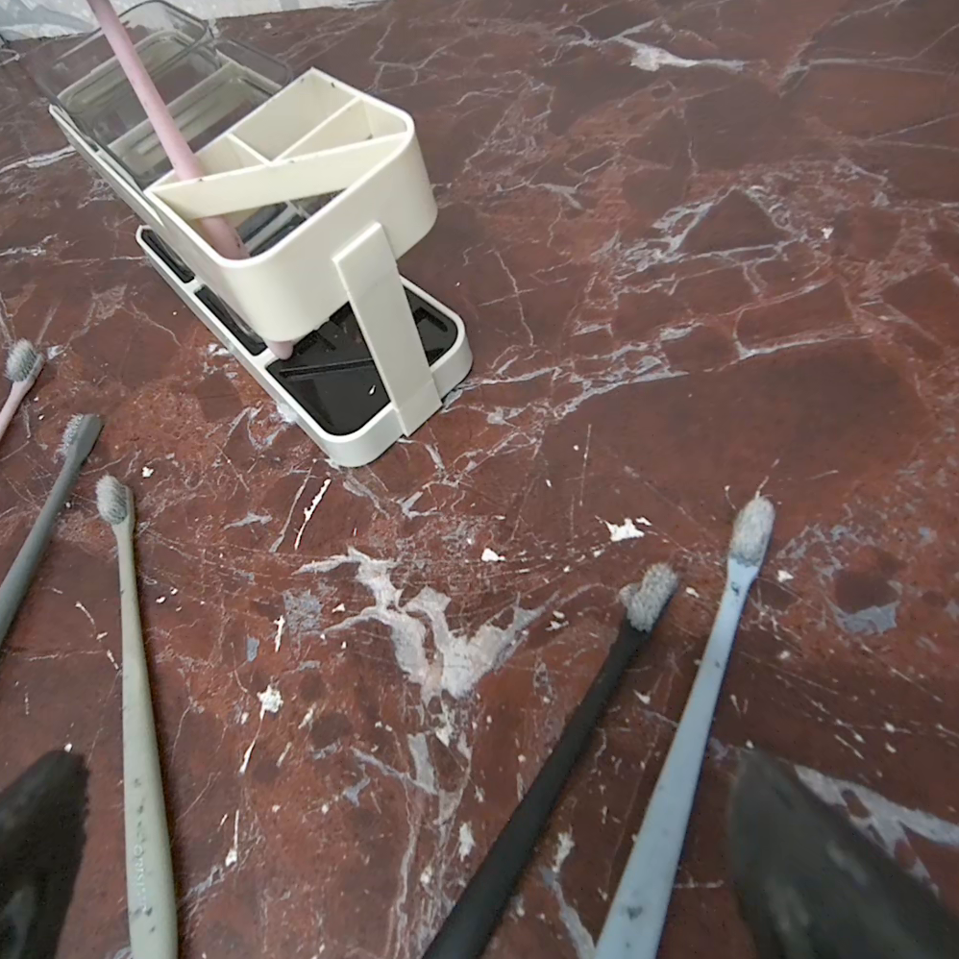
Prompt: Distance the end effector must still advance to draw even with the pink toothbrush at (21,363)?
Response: 275 mm

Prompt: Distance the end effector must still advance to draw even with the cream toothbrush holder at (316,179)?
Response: 171 mm

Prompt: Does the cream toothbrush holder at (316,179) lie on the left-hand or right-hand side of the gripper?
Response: left

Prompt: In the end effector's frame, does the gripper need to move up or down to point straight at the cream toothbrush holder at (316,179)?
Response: up

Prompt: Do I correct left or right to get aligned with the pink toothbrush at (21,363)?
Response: left

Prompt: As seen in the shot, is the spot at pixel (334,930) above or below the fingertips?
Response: below

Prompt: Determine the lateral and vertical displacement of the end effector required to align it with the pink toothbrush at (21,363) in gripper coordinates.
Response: 216 mm left; 54 mm down

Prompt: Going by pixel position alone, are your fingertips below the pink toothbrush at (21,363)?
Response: yes

